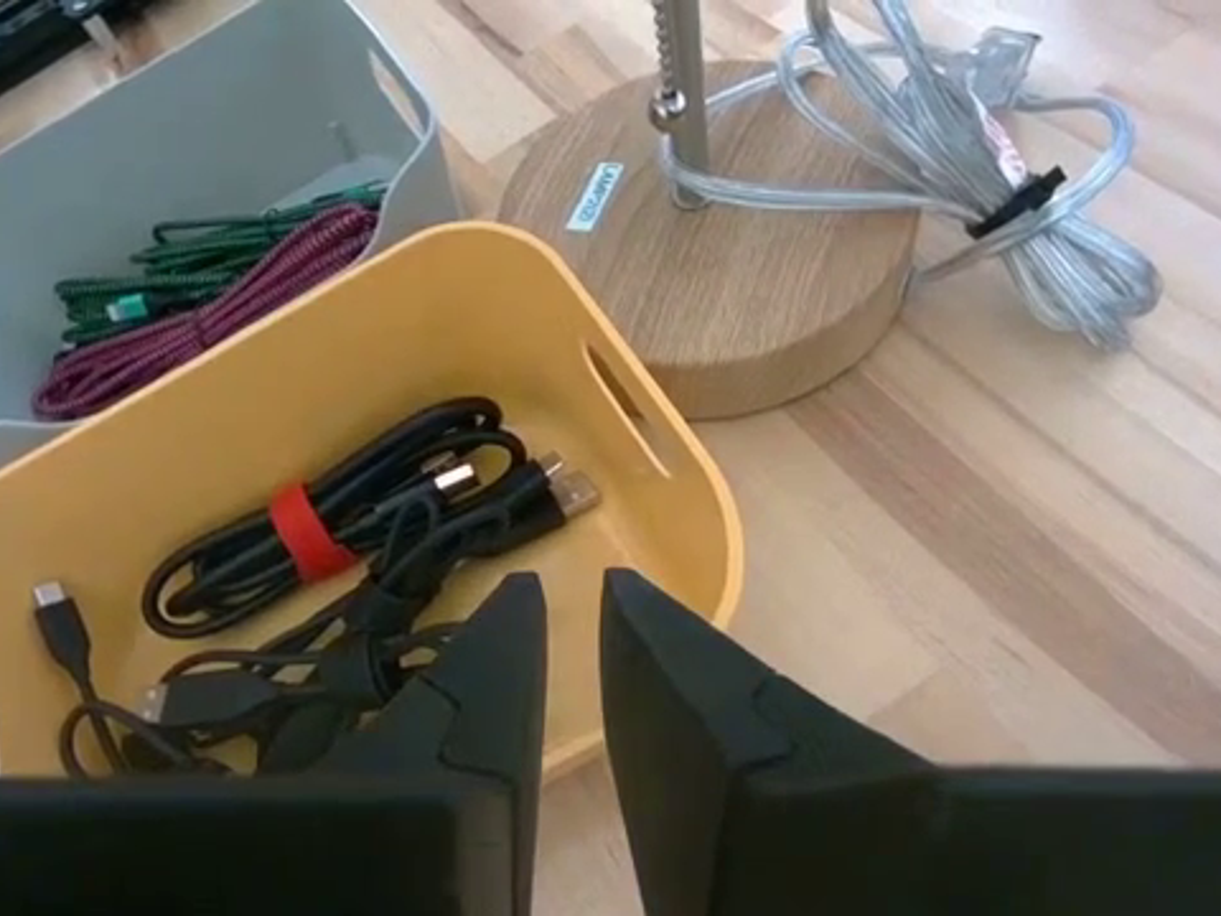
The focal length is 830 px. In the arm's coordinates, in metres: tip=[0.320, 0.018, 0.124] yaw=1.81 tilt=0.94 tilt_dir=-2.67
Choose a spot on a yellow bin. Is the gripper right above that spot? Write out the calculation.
Yellow bin: at (464, 316)
Where the gripper would land: (685, 782)
Offset right in the image ≈ -0.045 m
Offset up in the image ≈ 0.126 m
Image right, in the arm's axes = (cos(yaw), sin(yaw)) = (cos(1.81), sin(1.81)) = (-0.237, 0.972)
Image up, in the arm's axes = (-sin(yaw), cos(yaw)) = (-0.972, -0.237)
Move = offset right × image right + offset up × image up = -0.045 × (-0.237, 0.972) + 0.126 × (-0.972, -0.237) = (-0.112, -0.074) m
Target = tip + move = (0.320, 0.018) + (-0.112, -0.074) = (0.208, -0.056) m
Distance to move = √((-0.112)² + (-0.074)²) = 0.134 m
Lined up (within 0.02 m)? 0.134 ≥ 0.02, so no
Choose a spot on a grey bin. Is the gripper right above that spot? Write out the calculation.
Grey bin: at (255, 123)
Where the gripper would land: (685, 782)
Offset right in the image ≈ -0.145 m
Offset up in the image ≈ 0.266 m
Image right, in the arm's axes = (cos(yaw), sin(yaw)) = (cos(1.81), sin(1.81)) = (-0.237, 0.972)
Image up, in the arm's axes = (-sin(yaw), cos(yaw)) = (-0.972, -0.237)
Move = offset right × image right + offset up × image up = -0.145 × (-0.237, 0.972) + 0.266 × (-0.972, -0.237) = (-0.224, -0.204) m
Target = tip + move = (0.320, 0.018) + (-0.224, -0.204) = (0.096, -0.186) m
Distance to move = √((-0.224)² + (-0.204)²) = 0.303 m
Lined up (within 0.02 m)? 0.303 ≥ 0.02, so no
